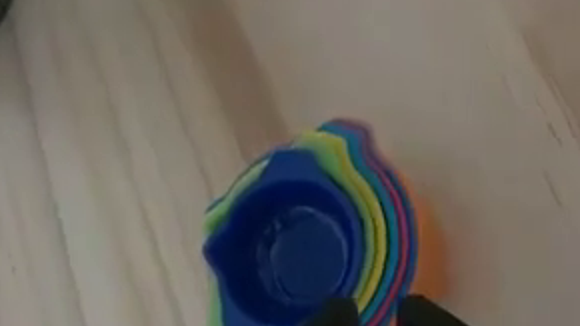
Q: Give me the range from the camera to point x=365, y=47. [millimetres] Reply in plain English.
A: Point x=365, y=47 appears at a camera distance of 300 millimetres.
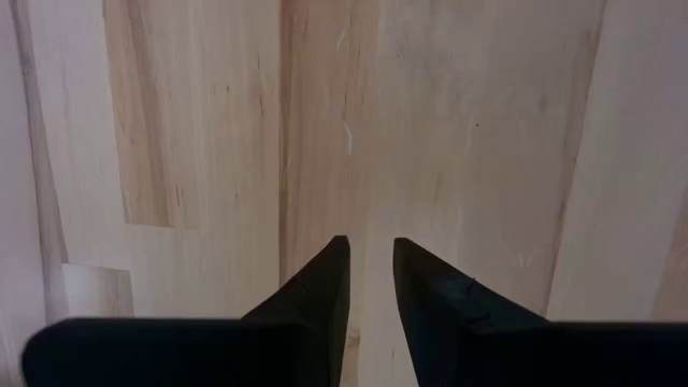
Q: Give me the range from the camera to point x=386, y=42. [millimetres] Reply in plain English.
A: Point x=386, y=42 appears at a camera distance of 156 millimetres.
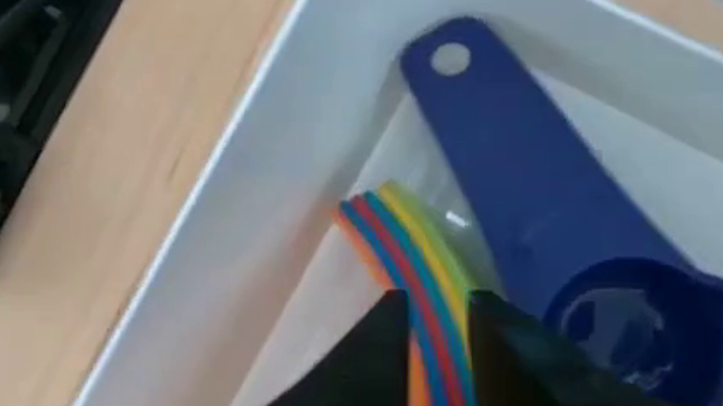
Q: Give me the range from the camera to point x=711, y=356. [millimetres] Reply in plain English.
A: Point x=711, y=356 appears at a camera distance of 134 millimetres.
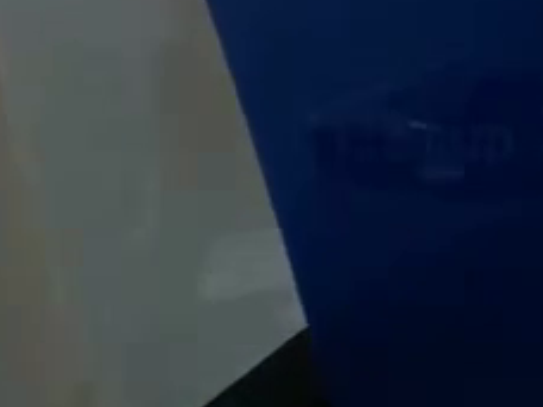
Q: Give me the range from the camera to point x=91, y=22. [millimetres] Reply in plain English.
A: Point x=91, y=22 appears at a camera distance of 134 millimetres.
